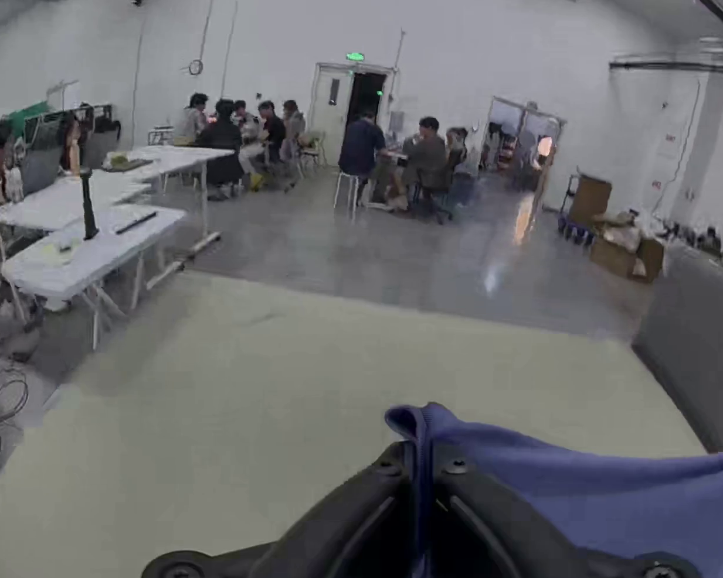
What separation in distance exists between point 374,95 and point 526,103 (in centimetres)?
307.1

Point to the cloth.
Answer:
[423,461]

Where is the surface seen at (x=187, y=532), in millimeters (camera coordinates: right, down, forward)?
(-344, 436, 462)

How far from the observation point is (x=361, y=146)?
11.433 ft

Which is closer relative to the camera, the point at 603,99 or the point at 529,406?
the point at 529,406

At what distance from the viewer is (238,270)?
2397mm

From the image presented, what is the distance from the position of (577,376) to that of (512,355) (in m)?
0.256

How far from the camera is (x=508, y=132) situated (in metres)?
5.885

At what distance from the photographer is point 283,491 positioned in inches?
22.65

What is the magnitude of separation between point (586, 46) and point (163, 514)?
842.4 centimetres

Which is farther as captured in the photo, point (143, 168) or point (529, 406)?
point (143, 168)

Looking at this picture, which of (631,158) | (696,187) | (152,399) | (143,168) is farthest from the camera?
(631,158)

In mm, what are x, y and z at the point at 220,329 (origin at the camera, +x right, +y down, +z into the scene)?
(-442, 122, 992)

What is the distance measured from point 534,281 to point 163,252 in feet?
11.149

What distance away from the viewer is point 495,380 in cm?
92.6

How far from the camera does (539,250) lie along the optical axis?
3987 mm

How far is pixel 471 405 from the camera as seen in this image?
2.720ft

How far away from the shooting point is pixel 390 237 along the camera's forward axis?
11.346 feet
